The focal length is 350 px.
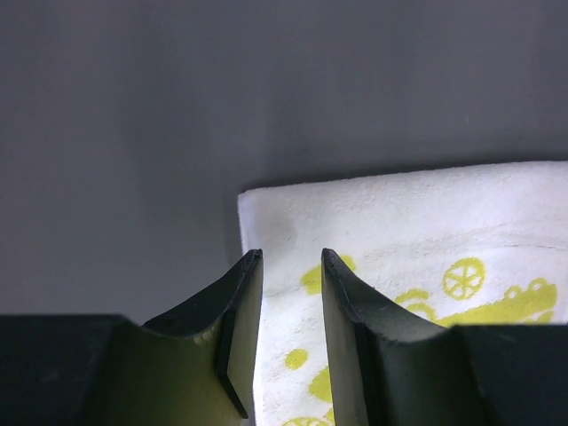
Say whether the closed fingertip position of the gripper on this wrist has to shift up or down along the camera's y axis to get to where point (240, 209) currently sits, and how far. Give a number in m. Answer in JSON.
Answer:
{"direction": "up", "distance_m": 0.022}

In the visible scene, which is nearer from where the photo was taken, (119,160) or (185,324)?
(185,324)

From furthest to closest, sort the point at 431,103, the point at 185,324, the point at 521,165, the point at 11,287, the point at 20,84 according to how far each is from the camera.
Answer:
the point at 521,165
the point at 431,103
the point at 11,287
the point at 20,84
the point at 185,324

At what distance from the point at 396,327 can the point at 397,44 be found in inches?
6.35

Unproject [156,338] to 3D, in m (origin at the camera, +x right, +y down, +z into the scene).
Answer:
(-0.016, 0.015, 0.042)

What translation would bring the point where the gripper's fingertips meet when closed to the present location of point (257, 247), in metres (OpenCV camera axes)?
(-0.018, -0.001, 0.040)

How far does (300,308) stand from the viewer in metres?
0.201

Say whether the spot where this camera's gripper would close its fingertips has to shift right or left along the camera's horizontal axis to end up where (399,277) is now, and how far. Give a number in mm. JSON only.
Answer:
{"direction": "right", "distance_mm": 68}

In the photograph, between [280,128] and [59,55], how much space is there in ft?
0.336

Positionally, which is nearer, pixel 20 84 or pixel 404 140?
pixel 20 84

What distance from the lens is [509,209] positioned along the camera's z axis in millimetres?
222

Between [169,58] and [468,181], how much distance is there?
17.8cm

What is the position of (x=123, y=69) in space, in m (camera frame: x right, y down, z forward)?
(-0.074, -0.065, 0.155)

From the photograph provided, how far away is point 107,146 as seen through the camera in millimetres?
162

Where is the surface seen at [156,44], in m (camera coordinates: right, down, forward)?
(-0.060, -0.076, 0.156)

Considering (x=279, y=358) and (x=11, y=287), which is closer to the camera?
(x=11, y=287)

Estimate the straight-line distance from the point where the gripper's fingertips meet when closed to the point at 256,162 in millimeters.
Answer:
58

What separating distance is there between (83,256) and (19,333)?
0.521 feet

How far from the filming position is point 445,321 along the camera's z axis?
233 millimetres

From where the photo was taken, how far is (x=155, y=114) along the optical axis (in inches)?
6.42

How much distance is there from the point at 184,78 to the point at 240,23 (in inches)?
1.45

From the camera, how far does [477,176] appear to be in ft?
0.687

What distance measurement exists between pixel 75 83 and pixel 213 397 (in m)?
0.150

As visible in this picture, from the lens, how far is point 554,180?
0.736ft

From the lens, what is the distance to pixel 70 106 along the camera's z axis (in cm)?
15.4

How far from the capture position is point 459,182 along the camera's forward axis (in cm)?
20.7

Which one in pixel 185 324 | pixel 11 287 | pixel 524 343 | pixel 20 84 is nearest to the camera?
pixel 524 343
